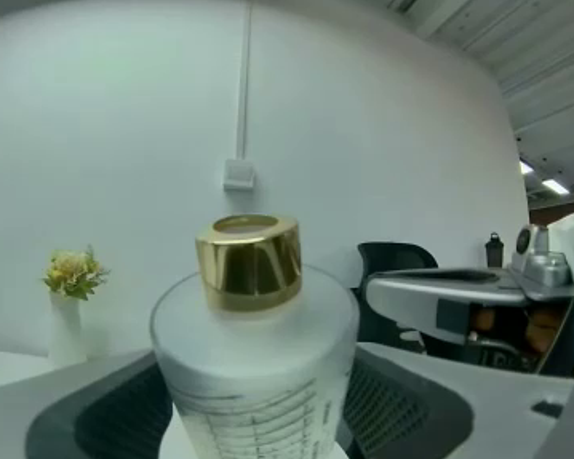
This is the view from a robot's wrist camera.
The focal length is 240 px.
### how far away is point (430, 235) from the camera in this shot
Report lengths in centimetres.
About 93.0 cm

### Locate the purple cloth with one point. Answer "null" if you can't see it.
null

